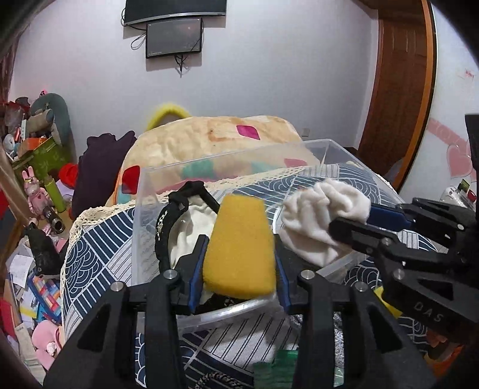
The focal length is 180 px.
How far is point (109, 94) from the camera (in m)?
0.98
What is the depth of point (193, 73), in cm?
112.3
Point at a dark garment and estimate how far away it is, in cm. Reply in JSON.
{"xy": [100, 164], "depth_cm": 50.2}
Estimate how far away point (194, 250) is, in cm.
9.7
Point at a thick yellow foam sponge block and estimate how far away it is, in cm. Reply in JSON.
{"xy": [238, 265], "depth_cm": 9.2}
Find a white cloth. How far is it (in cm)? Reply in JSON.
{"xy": [310, 209], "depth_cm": 14.1}
